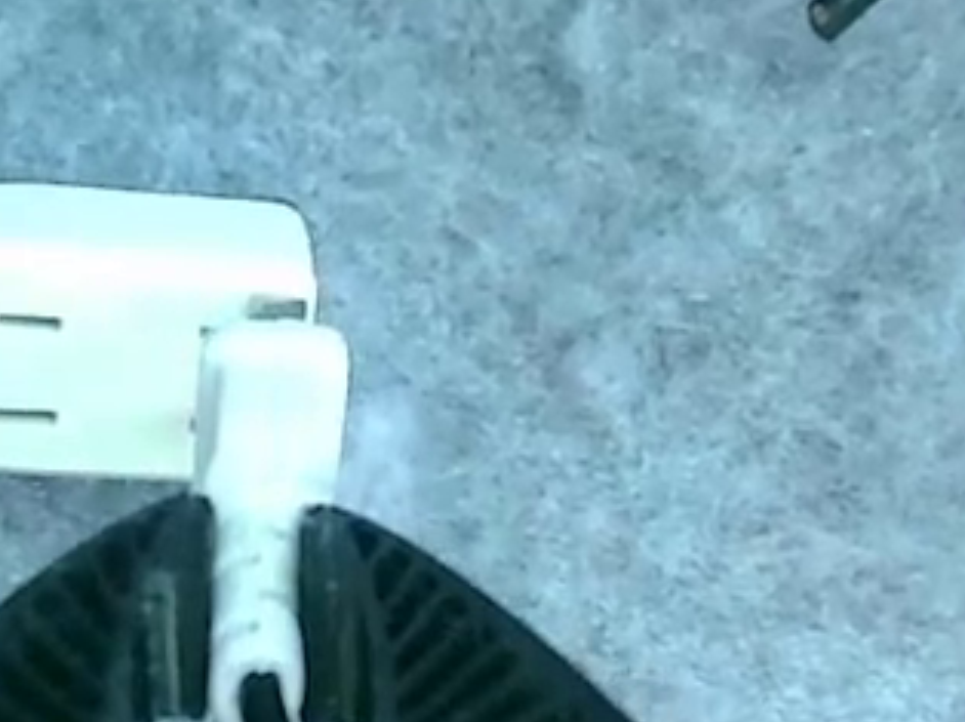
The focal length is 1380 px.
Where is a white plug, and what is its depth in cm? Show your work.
Location: (26, 324)
Opposite edges: (43, 470), (65, 185)
Span in the image = sqrt((65 - 43)**2 + (470 - 185)**2) = 286 px
True span ~ 3.3 cm
Depth = focal length * true span / span in the image = 1380 * 3.3 / 286 = 15.9 cm
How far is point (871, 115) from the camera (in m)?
0.162
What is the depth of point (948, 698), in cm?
20.0
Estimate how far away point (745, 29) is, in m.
0.158
